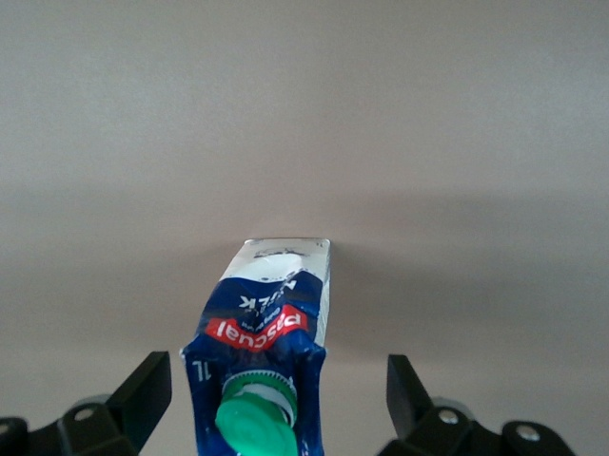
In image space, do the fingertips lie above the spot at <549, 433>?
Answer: yes
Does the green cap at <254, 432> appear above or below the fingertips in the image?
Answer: below
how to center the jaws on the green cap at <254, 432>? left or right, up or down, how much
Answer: left by 9 mm and down by 14 mm
